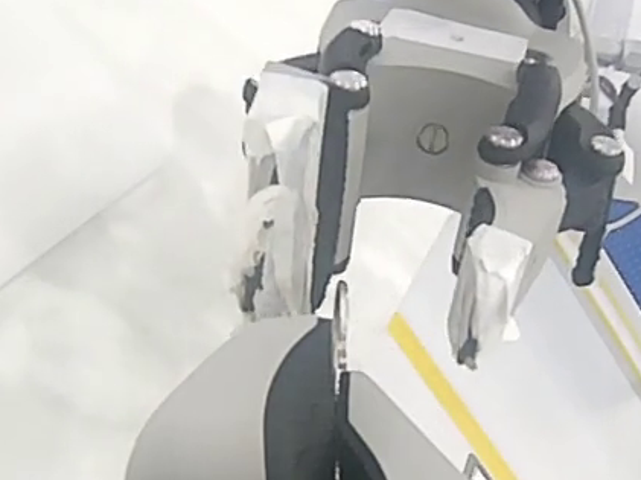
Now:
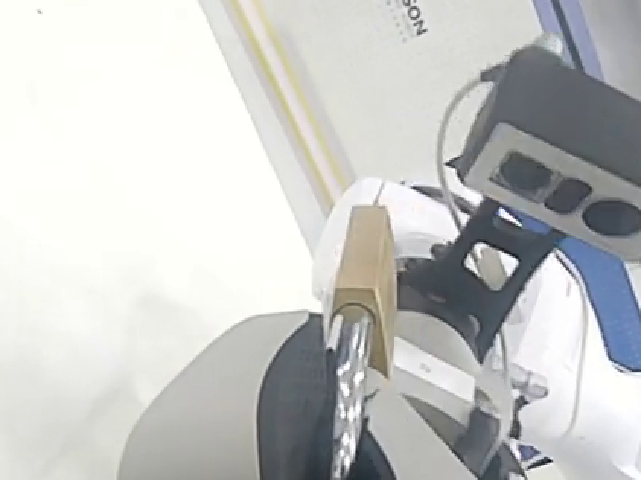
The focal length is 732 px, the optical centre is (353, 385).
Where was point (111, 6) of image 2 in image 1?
out of view
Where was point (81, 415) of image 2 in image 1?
[110, 196]
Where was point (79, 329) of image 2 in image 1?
[107, 113]
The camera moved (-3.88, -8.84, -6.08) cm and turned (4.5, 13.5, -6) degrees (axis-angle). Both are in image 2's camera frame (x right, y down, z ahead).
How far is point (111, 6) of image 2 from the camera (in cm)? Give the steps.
Match in image 1: out of view, so can't triangulate
Depth ~ 52.0 cm
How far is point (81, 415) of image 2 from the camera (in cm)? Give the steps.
Match in image 1: (110, 196)
Lens distortion: small
Corrected for the turn = (110, 196) rotated by (-4.5, -13.5, 6) degrees = (-73, 203)
Disparity in y = 203 - 415 = -212 px
Pixels from centre = 203 - 385 = -182 px
Depth = (focal length * move down - pixels from centre * move ahead) / disparity = (732 * (-8.84) - (-182) * (-6.08)) / (-212) = (-6470.88 - 1106.56) / (-212) = -7577.44 / (-212) = 35.7 cm
